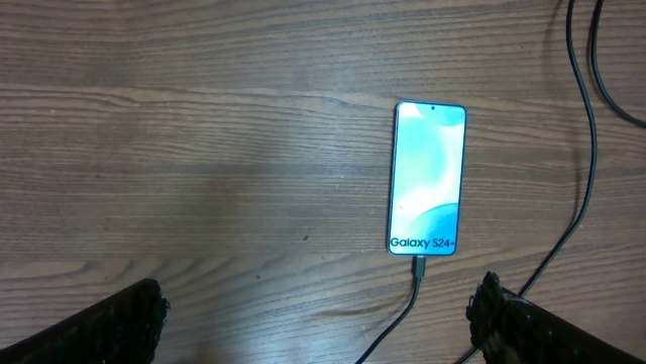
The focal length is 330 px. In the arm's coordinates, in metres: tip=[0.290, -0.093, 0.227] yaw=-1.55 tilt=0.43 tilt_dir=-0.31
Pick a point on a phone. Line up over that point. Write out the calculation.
Phone: at (429, 122)
Spot straight below the gripper: (288, 205)
Error right in the picture ≈ 0.142 m
Error up in the picture ≈ 0.084 m
Picture right, in the arm's axes = (cos(yaw), sin(yaw)) = (cos(-1.55), sin(-1.55)) = (0.021, -1.000)
Picture up, in the arm's axes = (-sin(yaw), cos(yaw)) = (1.000, 0.021)
Move = error right × picture right + error up × picture up = 0.142 × (0.021, -1.000) + 0.084 × (1.000, 0.021) = (0.087, -0.140) m
Target = tip + move = (0.290, -0.093) + (0.087, -0.140) = (0.377, -0.233) m
Length of the move = √(0.087² + (-0.140)²) = 0.165 m
Lined up already (within 0.02 m)? 0.165 ≥ 0.02, so no
